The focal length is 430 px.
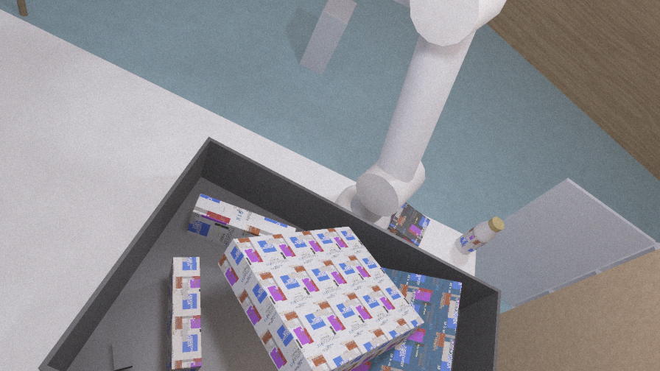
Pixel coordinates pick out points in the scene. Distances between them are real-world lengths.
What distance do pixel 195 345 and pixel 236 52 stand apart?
5.806ft

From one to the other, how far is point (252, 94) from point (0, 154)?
135.3 centimetres

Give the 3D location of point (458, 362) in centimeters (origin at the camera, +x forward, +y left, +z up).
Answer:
(79.8, -24.0, -33.1)

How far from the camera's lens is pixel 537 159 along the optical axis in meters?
2.594

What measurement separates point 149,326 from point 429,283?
0.459 metres

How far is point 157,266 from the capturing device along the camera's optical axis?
699 millimetres

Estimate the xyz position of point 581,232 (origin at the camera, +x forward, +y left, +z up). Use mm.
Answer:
(1493, -880, -166)

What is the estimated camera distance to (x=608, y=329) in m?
0.912

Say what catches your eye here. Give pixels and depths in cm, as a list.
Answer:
- box [230, 222]: 69.8 cm

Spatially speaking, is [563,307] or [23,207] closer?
[23,207]

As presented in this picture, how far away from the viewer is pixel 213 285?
28.27 inches

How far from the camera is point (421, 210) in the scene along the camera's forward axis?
2014mm

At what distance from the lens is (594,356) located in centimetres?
91.4

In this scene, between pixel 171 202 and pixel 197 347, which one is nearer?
pixel 197 347

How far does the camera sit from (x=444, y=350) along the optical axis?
0.659 meters

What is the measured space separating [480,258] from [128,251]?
5.059ft

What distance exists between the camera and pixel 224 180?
80.0cm

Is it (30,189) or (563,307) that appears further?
(563,307)
